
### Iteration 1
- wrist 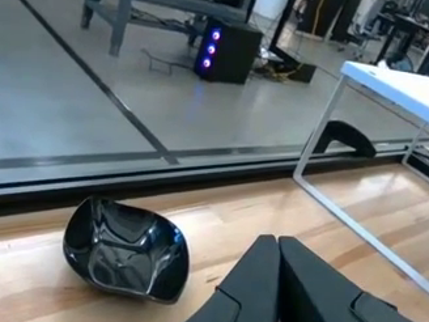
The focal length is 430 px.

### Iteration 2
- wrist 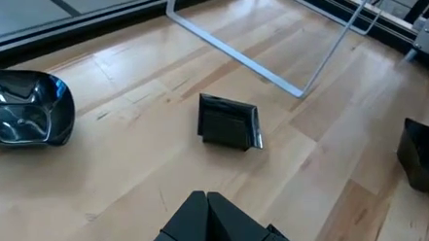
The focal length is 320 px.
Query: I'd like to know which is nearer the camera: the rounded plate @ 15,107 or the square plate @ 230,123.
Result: the rounded plate
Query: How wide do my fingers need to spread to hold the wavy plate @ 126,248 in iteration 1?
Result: 3.3 inches
